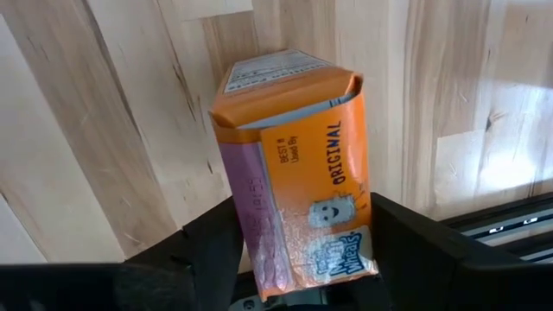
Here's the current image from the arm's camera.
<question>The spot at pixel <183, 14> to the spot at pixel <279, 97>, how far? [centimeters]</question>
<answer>12.7 cm</answer>
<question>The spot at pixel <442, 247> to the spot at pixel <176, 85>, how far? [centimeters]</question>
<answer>16.8 cm</answer>
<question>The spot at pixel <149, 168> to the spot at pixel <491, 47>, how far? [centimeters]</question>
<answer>26.4 cm</answer>
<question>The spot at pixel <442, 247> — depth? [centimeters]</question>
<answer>6.3 cm</answer>
